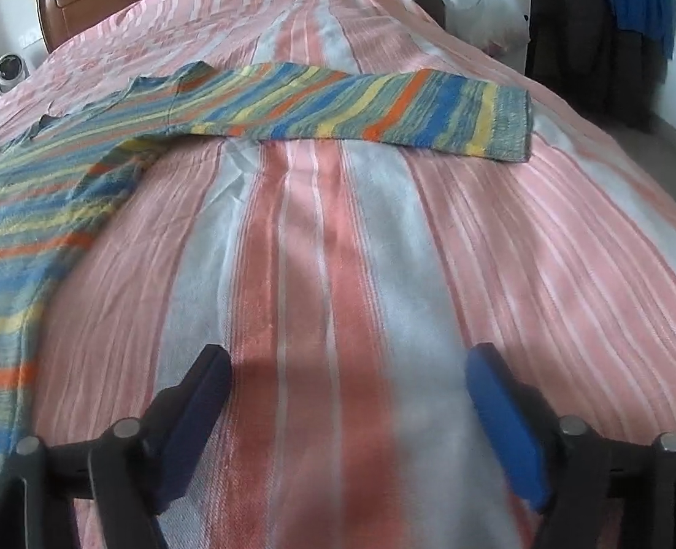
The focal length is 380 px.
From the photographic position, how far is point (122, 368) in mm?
116

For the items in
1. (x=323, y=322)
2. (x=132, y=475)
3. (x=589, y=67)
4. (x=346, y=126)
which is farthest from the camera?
(x=589, y=67)

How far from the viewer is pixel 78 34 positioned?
1.266 metres

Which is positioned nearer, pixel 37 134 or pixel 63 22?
pixel 37 134

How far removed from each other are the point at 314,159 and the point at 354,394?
13.0 centimetres

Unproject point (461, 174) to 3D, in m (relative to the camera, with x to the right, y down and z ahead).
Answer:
(0.058, -0.046, 0.165)

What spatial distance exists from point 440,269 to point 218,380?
8.3 cm

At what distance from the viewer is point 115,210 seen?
7.34 inches

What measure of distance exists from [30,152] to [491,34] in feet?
5.021

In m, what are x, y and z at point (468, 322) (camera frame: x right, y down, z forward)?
(0.042, 0.016, 0.115)

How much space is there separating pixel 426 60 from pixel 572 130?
153 mm

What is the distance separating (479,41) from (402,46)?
119.8 cm

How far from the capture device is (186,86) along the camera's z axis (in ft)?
1.047

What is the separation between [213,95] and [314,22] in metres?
0.242

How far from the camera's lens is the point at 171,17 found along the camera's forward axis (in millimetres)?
1030

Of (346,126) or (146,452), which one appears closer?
(146,452)

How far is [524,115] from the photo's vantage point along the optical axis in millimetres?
189

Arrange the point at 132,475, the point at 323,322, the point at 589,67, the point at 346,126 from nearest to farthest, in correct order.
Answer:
1. the point at 132,475
2. the point at 323,322
3. the point at 346,126
4. the point at 589,67

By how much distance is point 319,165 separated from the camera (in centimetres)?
18.7

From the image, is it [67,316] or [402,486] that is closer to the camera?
[402,486]

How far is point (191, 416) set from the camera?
8.1cm

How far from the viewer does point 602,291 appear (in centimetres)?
11.0

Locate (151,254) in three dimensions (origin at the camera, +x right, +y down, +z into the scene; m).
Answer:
(-0.085, -0.008, 0.157)
